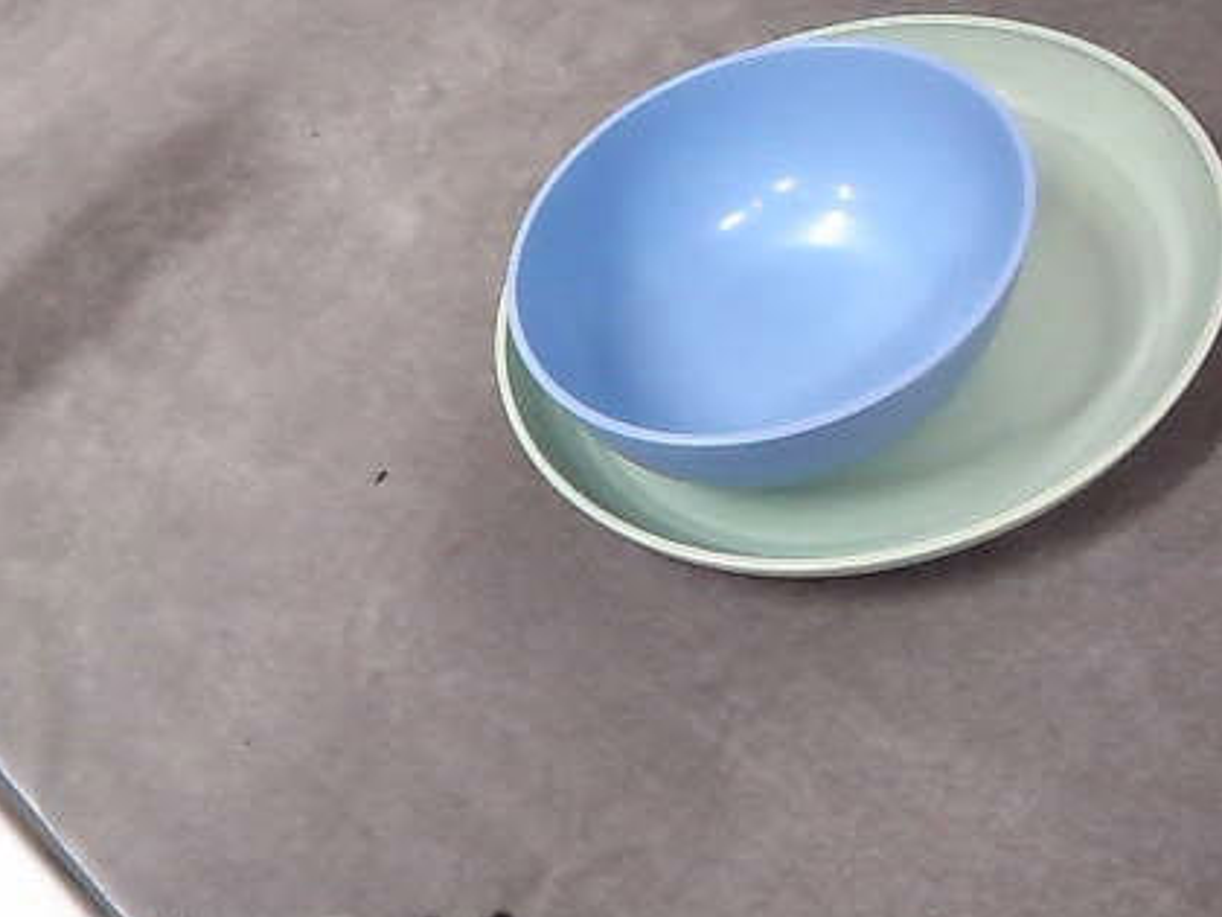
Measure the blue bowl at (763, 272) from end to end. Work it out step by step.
True span ≈ 13.5 cm
Opposite edges: (597, 436), (959, 73)
Apparent span = sqrt((959 - 597)^2 + (436 - 73)^2) = 513 px
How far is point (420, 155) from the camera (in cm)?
49.2
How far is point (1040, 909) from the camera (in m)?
0.296
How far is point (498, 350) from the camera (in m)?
0.392
